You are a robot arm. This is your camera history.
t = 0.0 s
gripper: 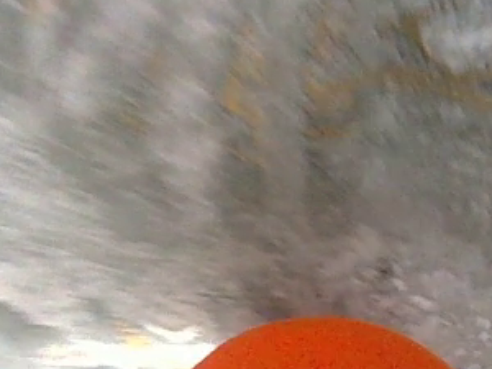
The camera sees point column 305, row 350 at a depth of 8.0 centimetres.
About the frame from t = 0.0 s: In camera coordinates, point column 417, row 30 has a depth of 8.9 centimetres.
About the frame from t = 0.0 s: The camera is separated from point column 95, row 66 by 10.2 centimetres.
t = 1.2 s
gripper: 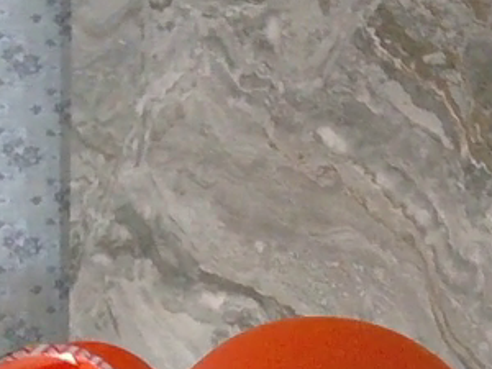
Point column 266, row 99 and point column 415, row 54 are 14.6 centimetres apart.
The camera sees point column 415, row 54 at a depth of 40.9 centimetres.
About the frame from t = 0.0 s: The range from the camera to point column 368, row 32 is 9.1 centimetres.
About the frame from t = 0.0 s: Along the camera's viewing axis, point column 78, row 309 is 11.7 centimetres out.
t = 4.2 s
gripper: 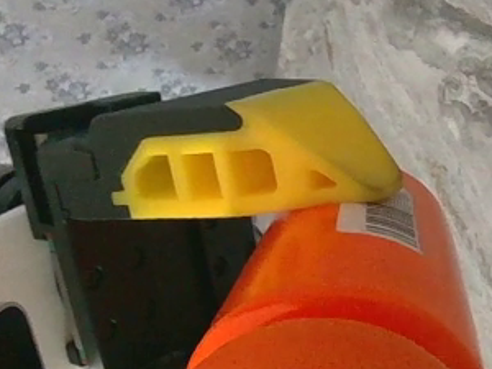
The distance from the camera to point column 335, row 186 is 13.8 centimetres.
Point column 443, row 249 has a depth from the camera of 12.8 centimetres.
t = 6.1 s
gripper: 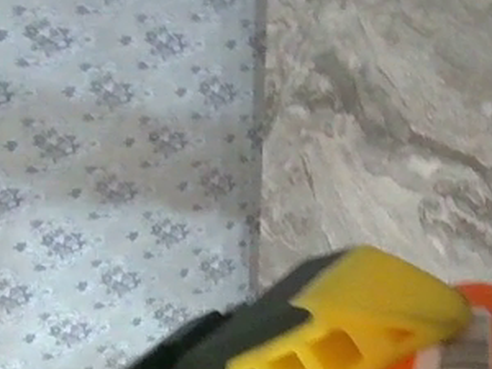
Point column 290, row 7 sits 69.0 centimetres from the camera.
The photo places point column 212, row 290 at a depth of 87.2 centimetres.
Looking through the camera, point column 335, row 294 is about 14.7 centimetres away.
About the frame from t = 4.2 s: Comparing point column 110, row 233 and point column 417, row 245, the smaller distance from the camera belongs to point column 417, row 245.
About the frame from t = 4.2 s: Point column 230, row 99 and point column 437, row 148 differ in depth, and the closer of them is point column 230, row 99.
